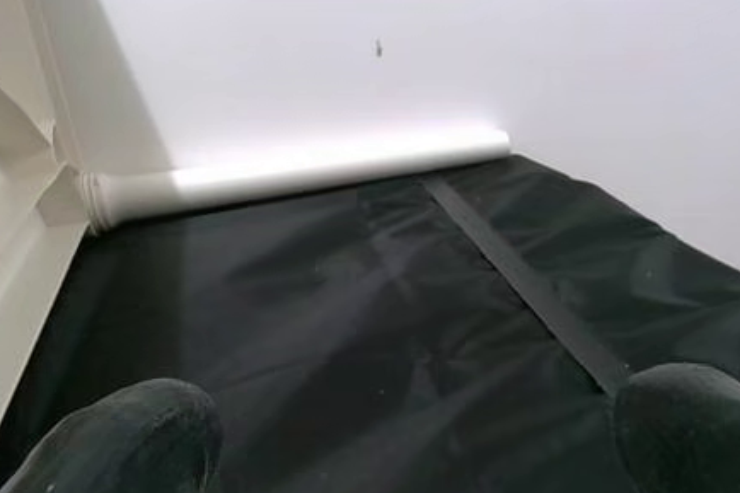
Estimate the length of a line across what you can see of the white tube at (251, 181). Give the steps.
Real size ≈ 37.4 cm
Opposite edges: (88, 202), (509, 148)
Size in pixels = √((509 − 88)² + (202 − 148)²) = 424 px
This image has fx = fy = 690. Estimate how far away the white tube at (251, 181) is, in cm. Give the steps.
Depth = focal length × real size ÷ size in pixels = 690 × 37.4 ÷ 424 = 60.9 cm
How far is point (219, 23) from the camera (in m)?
0.544
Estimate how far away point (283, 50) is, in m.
0.558
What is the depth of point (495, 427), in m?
0.309
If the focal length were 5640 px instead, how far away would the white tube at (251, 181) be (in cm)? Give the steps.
Depth = focal length × real size ÷ size in pixels = 5640 × 37.4 ÷ 424 = 497.5 cm
